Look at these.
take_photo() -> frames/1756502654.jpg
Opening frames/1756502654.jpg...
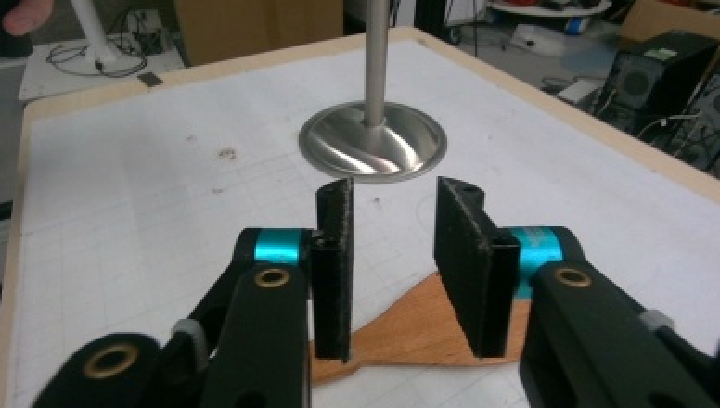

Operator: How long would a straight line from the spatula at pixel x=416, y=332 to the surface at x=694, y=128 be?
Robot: approx. 163.6 cm
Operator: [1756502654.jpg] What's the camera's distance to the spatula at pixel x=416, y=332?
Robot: approx. 23.1 cm
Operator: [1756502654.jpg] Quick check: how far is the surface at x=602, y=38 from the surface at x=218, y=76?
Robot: approx. 268.1 cm
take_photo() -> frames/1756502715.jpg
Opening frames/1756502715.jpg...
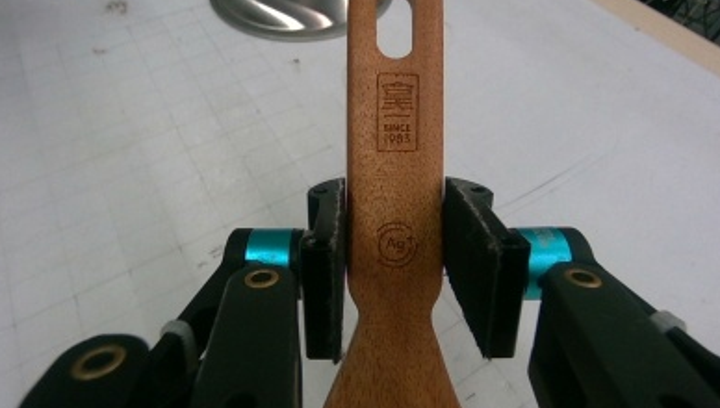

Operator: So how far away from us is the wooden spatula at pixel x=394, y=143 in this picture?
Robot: approx. 9.5 cm
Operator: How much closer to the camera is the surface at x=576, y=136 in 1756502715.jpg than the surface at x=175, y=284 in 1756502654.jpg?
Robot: 3.6 cm
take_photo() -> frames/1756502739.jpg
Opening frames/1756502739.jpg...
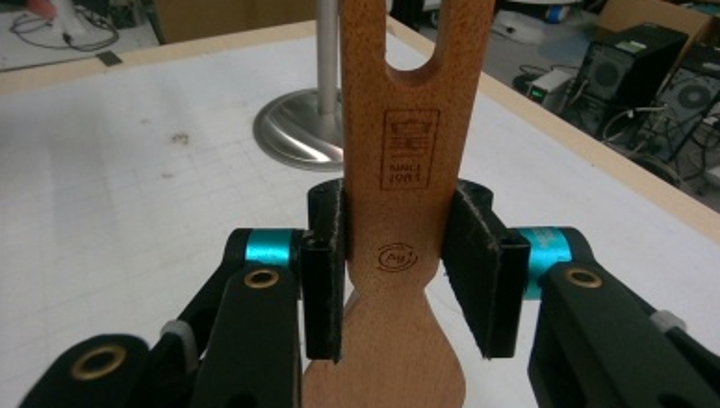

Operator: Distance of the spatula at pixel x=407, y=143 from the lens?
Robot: approx. 8.5 cm
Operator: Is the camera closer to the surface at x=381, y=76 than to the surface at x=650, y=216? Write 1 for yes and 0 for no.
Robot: 1
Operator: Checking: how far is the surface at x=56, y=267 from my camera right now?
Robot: approx. 27.1 cm
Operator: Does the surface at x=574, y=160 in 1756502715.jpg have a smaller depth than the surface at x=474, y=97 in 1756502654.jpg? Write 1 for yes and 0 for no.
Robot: 1
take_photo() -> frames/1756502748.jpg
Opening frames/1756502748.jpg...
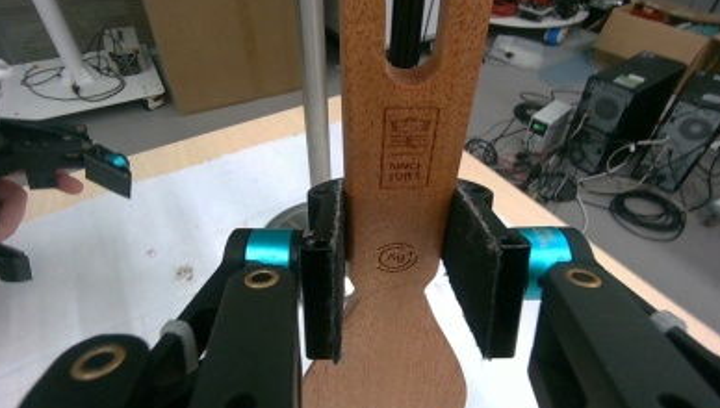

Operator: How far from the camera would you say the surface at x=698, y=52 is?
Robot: approx. 188.1 cm
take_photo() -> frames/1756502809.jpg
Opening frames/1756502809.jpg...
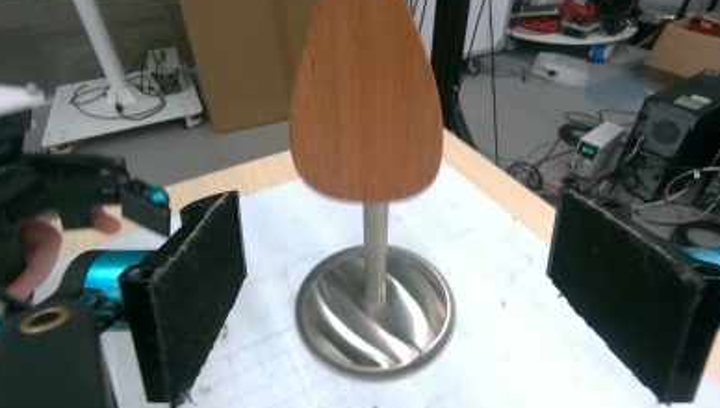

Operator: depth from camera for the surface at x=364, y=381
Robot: approx. 32.1 cm
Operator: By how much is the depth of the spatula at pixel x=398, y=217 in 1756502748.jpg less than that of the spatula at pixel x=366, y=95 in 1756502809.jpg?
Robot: 8.6 cm
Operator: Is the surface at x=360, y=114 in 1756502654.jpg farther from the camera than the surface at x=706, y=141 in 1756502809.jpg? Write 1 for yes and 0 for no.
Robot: 0
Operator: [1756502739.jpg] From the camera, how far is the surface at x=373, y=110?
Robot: approx. 8.1 cm
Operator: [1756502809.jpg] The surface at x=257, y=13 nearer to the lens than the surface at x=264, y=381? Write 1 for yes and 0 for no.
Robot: 0
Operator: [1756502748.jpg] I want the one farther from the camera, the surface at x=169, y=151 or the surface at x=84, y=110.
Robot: the surface at x=84, y=110
